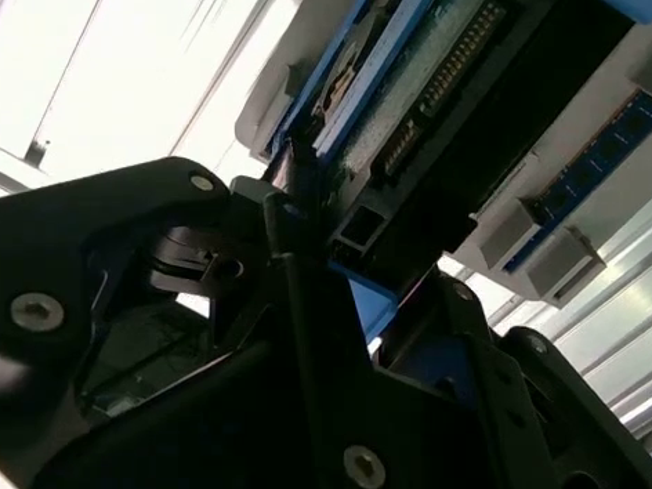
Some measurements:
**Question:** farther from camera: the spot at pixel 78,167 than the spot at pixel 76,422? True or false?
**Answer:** true

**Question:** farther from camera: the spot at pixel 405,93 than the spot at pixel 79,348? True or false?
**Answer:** true

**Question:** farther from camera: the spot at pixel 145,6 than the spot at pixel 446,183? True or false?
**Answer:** true

